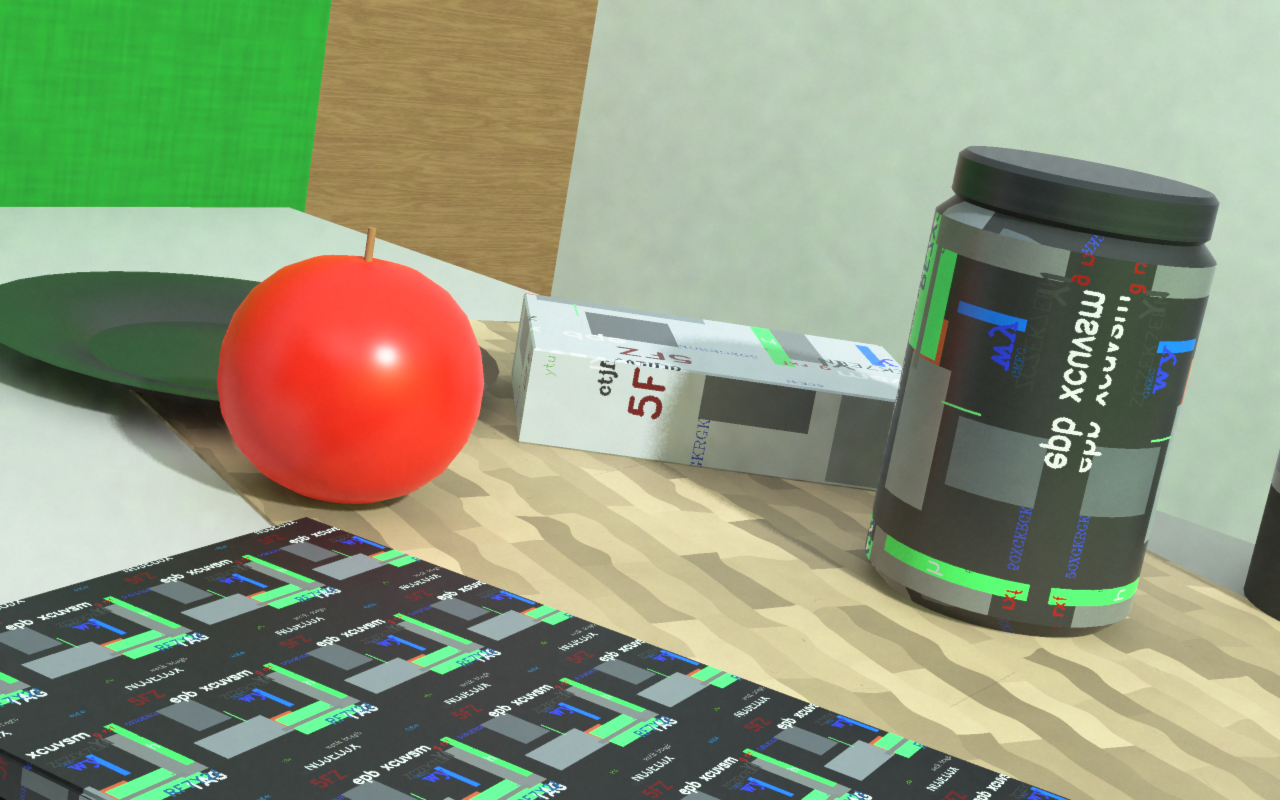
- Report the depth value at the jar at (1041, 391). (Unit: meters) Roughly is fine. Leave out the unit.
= 0.55
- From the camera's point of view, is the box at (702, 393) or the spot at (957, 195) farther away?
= box at (702, 393)
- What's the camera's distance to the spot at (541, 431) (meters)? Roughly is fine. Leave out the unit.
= 0.69
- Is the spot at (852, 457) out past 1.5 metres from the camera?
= No.
